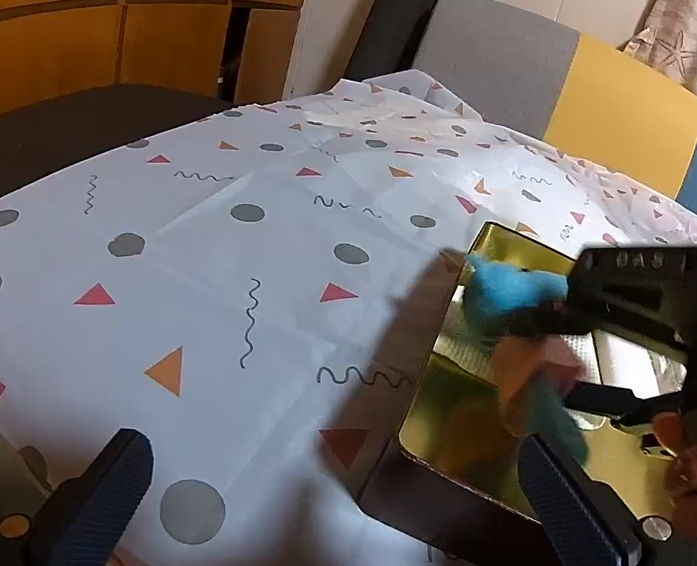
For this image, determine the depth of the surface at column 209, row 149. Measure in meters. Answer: 0.503 m.
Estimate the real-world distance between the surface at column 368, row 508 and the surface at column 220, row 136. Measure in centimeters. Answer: 50.9 cm.
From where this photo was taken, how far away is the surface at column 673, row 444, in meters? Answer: 0.140 m.
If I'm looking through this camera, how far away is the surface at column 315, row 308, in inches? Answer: 12.1 in.
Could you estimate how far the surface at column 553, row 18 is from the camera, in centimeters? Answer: 104.2 cm.
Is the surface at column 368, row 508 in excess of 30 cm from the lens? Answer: No.
